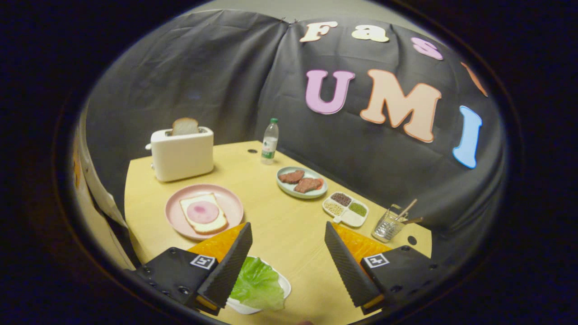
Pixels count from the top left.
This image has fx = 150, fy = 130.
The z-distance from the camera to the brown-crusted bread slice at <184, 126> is 37 cm.
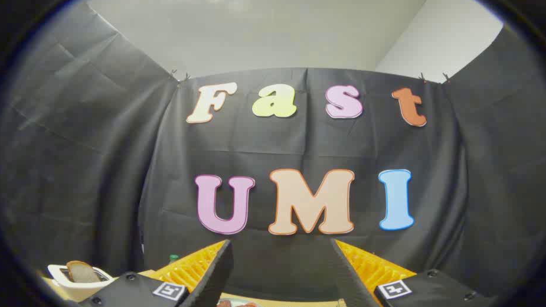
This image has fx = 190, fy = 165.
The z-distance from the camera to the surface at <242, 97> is 99 cm.
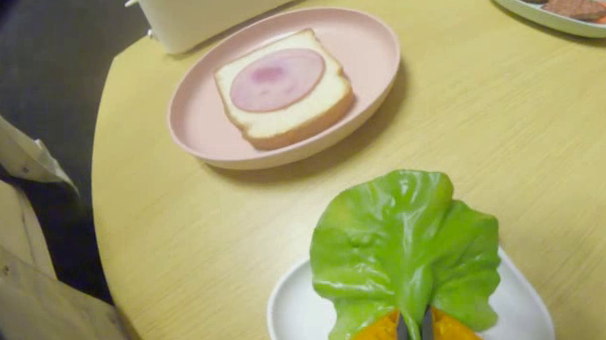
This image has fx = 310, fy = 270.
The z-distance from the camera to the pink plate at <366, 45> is 27 cm.
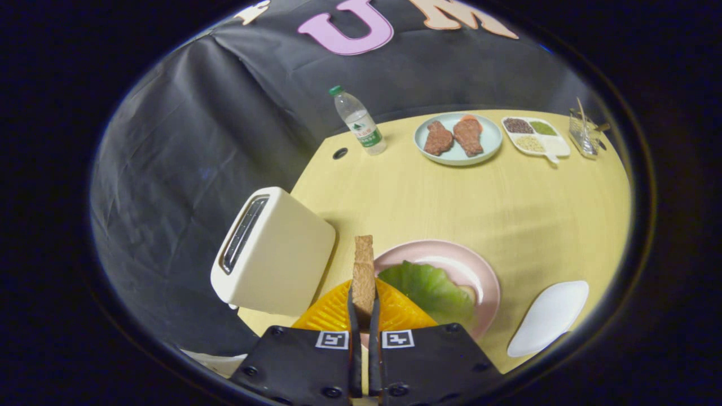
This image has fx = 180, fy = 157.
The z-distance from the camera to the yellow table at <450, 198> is 30 cm.
